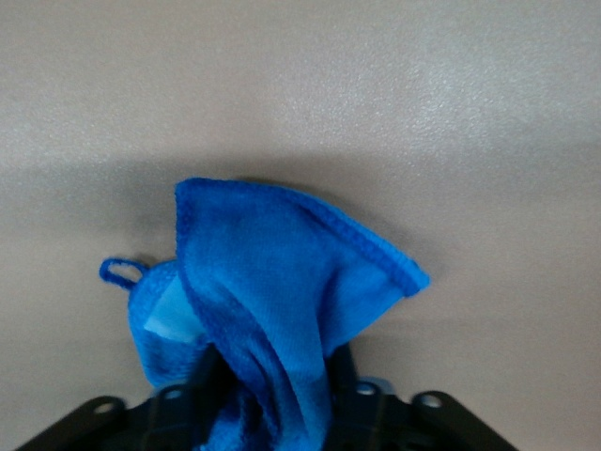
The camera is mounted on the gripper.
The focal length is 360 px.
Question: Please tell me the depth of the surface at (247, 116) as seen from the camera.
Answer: Close to 13.2 cm.

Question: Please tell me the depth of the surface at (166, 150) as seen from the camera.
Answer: Close to 13.6 cm.

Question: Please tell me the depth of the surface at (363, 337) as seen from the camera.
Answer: Close to 14.8 cm.

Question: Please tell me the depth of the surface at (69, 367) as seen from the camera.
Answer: Close to 15.7 cm.

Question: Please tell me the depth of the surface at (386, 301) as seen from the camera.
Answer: Close to 13.8 cm.

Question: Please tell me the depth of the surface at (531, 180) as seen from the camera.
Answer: Close to 13.1 cm.

